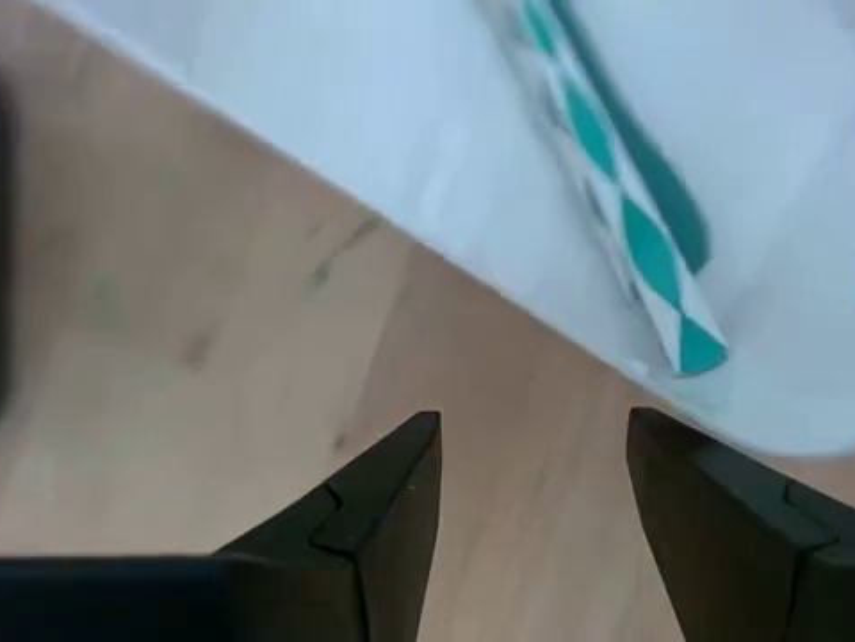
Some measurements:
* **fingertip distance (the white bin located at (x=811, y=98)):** 0.142 m
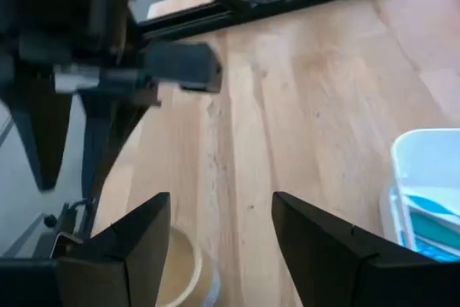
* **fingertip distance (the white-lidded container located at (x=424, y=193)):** 0.255 m
